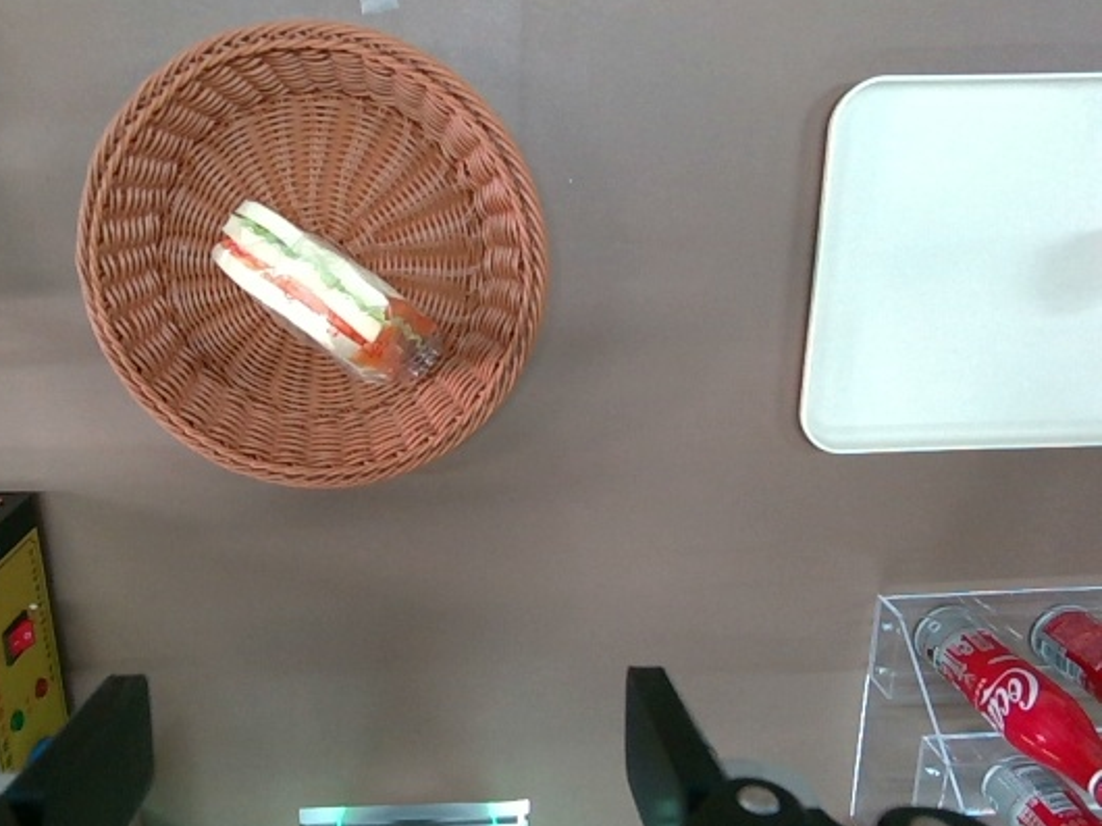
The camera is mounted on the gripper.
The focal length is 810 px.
Do you know how wide the basket is? Reply in plain English.
Measured across, the basket comes to 293 mm.
What's the camera's distance to the basket? Reply in plain English.
The basket lies at roughly 522 mm from the camera.
Quick one: depth of the tray near x=957, y=300? Reply in plain English.
The range from the camera to the tray near x=957, y=300 is 575 mm.
